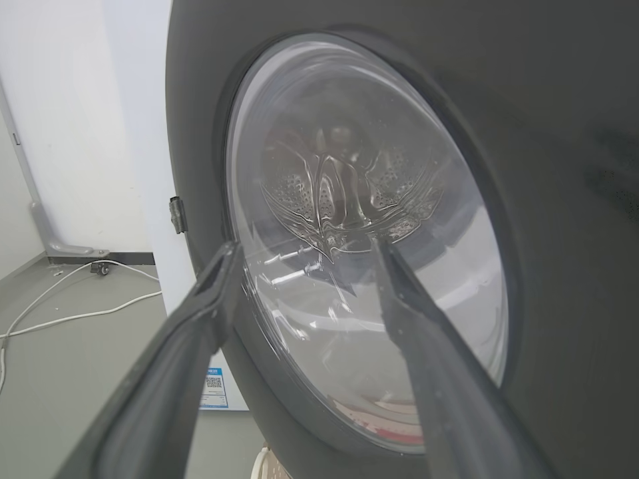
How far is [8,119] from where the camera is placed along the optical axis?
3.031 ft

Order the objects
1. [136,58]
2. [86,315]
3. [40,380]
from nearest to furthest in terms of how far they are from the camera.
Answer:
[136,58]
[40,380]
[86,315]

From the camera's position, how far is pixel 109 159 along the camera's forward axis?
98.7cm

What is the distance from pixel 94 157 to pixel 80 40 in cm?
32.7

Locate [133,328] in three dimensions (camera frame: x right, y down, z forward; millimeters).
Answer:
(-503, 242, 875)

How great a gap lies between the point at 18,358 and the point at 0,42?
85.6 cm

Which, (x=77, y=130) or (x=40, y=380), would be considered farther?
(x=77, y=130)

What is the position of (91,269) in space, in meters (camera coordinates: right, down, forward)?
(-0.792, 0.103, 1.112)

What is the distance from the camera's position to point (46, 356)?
787mm

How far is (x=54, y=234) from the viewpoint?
1.10 metres

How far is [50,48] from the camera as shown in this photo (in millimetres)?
839

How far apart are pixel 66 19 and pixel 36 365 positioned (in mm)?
888

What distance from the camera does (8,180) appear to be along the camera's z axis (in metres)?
0.95

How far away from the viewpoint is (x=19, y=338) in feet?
2.76

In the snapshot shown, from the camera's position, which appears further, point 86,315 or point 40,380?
point 86,315

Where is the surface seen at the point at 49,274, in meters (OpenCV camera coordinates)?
(-0.937, 0.122, 1.099)

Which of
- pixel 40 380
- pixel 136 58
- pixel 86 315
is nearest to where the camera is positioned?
pixel 136 58

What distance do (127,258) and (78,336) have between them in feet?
1.19

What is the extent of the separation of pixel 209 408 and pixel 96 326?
1.548 ft

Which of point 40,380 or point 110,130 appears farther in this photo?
point 110,130

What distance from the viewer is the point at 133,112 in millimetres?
387

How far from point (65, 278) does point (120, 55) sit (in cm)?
102.7

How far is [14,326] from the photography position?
0.87 meters
